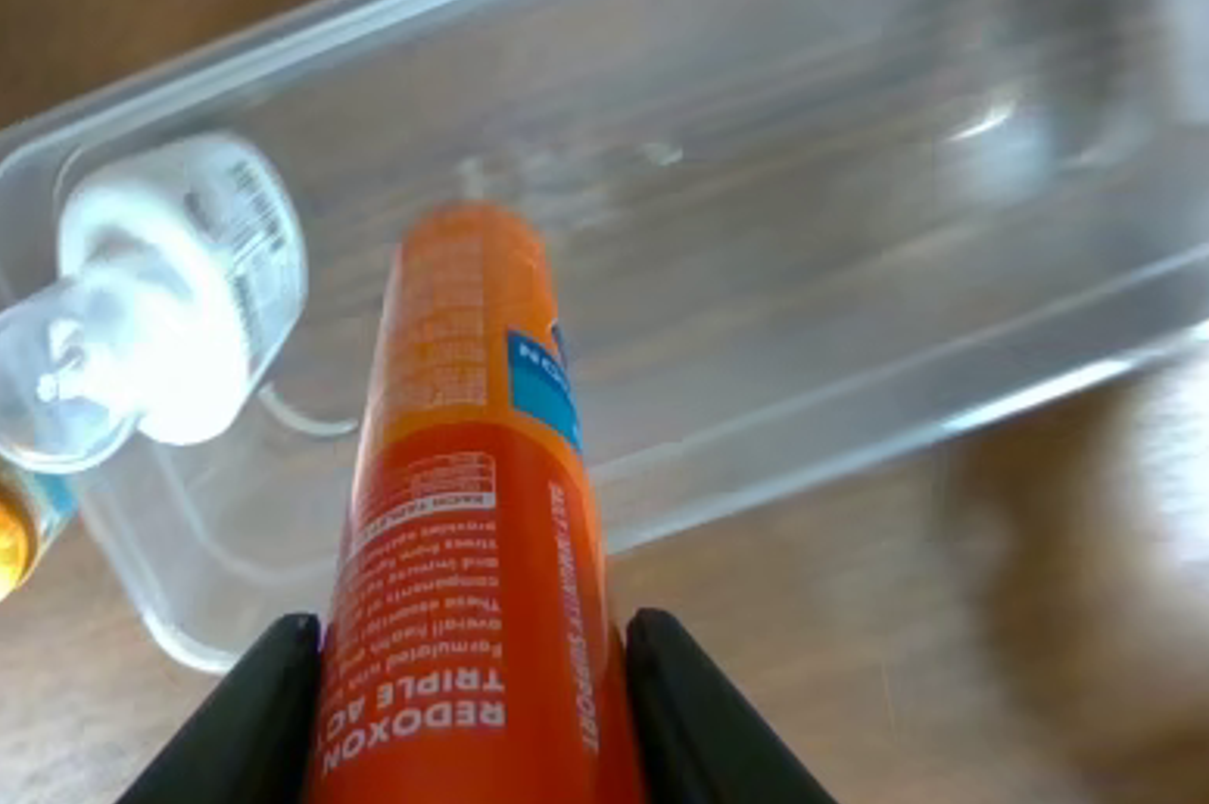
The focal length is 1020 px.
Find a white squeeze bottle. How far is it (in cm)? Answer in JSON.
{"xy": [132, 350], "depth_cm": 18.4}
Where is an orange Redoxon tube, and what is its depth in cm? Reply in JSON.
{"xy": [472, 746], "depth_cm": 6.8}
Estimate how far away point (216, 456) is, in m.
0.326
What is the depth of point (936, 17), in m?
0.298
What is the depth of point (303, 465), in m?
0.328
